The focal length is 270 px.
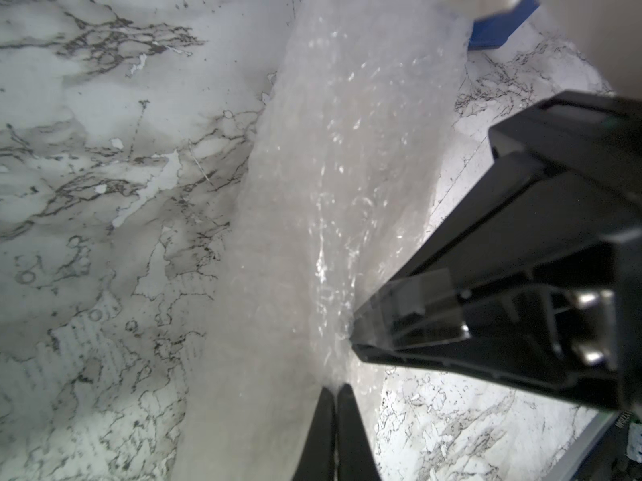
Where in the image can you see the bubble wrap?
(332, 167)

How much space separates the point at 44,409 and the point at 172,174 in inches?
4.41

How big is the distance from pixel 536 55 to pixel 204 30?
0.329 meters

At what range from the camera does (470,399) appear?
0.678 ft

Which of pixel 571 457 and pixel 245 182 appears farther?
pixel 571 457

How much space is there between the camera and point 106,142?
13.6 centimetres

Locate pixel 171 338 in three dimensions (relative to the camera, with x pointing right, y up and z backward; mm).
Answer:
(-76, -47, -138)

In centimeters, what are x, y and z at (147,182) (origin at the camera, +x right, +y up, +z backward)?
(-8.9, 2.7, -14.1)

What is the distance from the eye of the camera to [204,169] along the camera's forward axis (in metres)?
0.151

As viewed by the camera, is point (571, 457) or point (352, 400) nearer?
point (352, 400)

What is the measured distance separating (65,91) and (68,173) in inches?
1.45

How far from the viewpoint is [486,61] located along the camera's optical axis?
0.819ft

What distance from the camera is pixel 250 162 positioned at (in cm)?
16.0

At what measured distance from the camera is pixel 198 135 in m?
0.152

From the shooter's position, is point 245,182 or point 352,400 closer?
point 352,400

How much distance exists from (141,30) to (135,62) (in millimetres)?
17

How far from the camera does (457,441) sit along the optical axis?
19.8cm

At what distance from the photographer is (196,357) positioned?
0.142 metres
